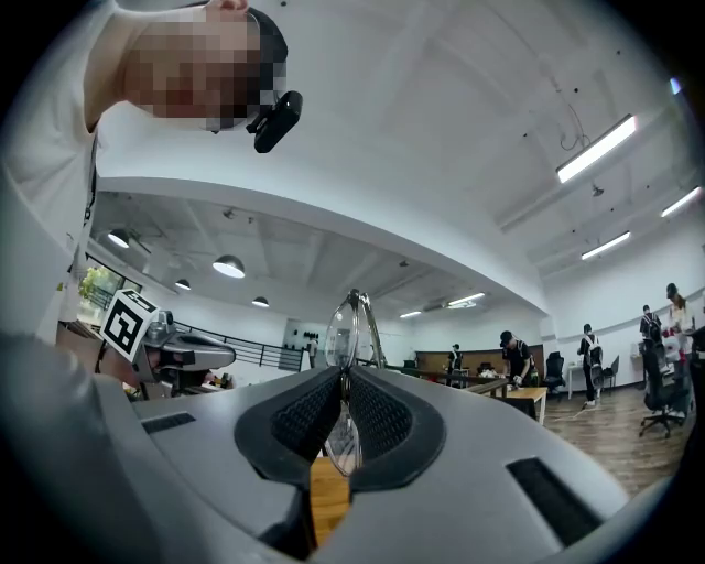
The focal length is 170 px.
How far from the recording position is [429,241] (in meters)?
1.379

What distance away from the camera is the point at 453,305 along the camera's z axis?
15.952 feet

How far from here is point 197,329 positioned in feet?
16.162

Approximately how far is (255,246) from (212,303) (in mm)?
3563

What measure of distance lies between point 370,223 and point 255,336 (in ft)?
21.274

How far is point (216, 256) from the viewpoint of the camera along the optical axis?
4.643 meters

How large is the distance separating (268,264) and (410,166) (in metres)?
4.880

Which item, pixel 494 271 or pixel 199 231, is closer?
pixel 494 271

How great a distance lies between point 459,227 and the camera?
1770 millimetres

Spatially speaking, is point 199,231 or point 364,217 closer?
point 364,217

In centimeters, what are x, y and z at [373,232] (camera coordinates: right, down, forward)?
(17.9, -39.3, 125.0)

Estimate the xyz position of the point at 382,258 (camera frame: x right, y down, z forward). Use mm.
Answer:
(815, -649, 4176)

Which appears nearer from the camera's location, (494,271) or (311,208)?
(311,208)

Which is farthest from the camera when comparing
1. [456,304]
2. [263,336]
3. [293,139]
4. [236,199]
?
[263,336]

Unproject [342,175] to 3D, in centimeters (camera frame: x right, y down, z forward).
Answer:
(-7.6, -92.9, 128.3)

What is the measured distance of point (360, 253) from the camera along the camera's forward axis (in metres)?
4.140

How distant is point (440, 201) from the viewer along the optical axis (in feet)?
5.876

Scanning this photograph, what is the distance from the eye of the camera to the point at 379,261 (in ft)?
14.235

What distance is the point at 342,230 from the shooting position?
1.262m

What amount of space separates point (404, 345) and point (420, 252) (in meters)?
6.880

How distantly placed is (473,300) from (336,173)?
17.098ft

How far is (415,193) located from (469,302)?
174.29 inches

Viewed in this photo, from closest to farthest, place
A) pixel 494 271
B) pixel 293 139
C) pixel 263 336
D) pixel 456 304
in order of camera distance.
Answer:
1. pixel 293 139
2. pixel 494 271
3. pixel 456 304
4. pixel 263 336
